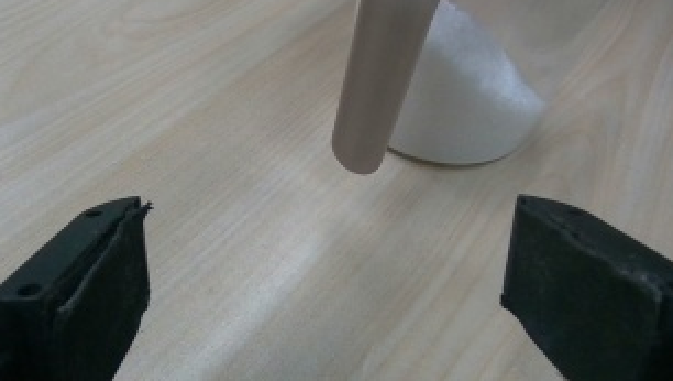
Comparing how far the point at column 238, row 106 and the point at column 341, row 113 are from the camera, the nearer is the point at column 341, row 113.
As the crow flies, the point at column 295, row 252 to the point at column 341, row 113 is 4.8 cm.
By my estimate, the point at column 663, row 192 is 19.0 cm from the camera.
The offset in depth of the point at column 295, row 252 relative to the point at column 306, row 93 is -4.6 cm.
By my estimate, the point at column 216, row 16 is 22.4 cm from the camera.
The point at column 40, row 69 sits 18.6 cm from the camera.
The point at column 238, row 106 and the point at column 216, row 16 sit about 6.3 cm from each other.
